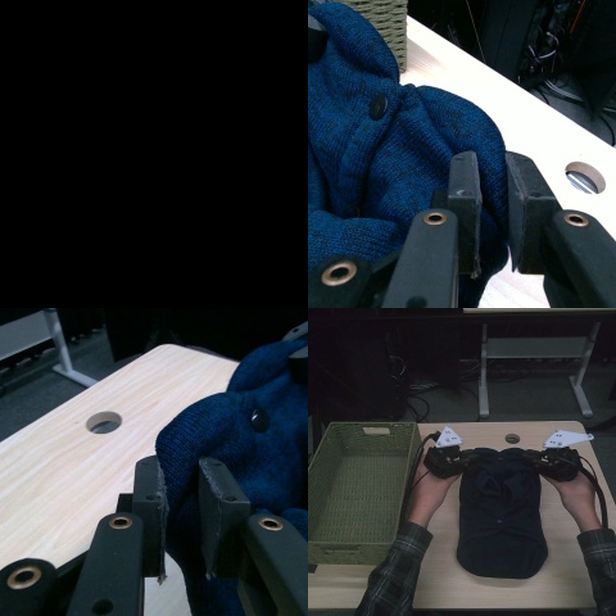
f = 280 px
spatial distance the surface at <217, 499> to the cardigan at <241, 443> (cm) = 4
z offset the surface at <3, 475> from the cardigan at <241, 443> (cm) = 22
line length the surface at <264, 457> to the surface at <169, 403> (cm) = 29
